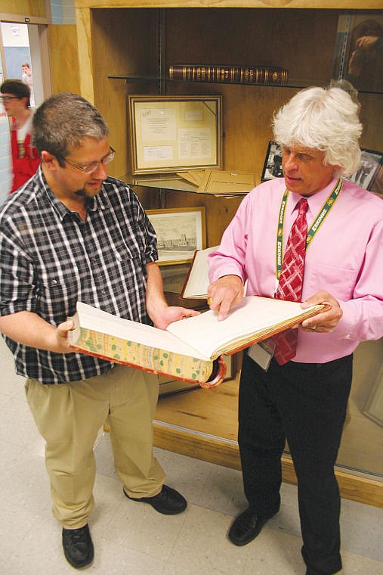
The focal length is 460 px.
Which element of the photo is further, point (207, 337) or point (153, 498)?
point (153, 498)

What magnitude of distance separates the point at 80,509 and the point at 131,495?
270 millimetres

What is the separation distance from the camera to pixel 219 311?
4.18ft

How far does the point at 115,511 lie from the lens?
1.90 m

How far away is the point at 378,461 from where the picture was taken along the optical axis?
6.44ft

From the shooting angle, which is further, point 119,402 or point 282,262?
point 119,402

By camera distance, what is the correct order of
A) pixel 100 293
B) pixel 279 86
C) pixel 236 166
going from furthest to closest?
pixel 236 166
pixel 279 86
pixel 100 293

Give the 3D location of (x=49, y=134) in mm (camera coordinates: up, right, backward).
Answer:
(398, -370, -1192)

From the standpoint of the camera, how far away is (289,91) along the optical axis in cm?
189

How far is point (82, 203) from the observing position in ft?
4.52

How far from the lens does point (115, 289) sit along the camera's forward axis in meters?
1.41

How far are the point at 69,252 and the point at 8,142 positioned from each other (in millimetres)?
2968

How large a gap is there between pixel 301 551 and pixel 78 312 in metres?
1.29

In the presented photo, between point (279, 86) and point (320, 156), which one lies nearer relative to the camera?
point (320, 156)

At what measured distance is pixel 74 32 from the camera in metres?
2.97

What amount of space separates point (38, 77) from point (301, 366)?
10.7ft

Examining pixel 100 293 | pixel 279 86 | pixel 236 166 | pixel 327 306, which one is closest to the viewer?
pixel 327 306

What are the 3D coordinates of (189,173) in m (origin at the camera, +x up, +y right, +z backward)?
(0.50, -0.01, -2.01)

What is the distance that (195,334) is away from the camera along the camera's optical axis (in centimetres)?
121

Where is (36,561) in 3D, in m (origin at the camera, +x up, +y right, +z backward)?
(-1.02, -0.58, -1.70)

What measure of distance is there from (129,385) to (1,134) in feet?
9.81

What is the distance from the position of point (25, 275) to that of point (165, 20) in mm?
1342

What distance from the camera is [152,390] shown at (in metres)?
1.75
